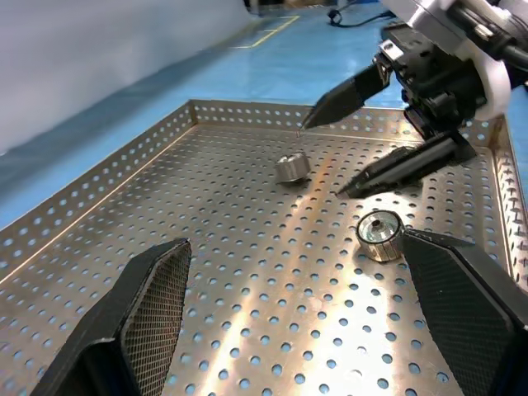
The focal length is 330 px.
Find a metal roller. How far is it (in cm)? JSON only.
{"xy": [380, 230], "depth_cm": 25.5}
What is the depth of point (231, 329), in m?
0.23
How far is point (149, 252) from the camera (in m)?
0.09
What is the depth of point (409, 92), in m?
0.21
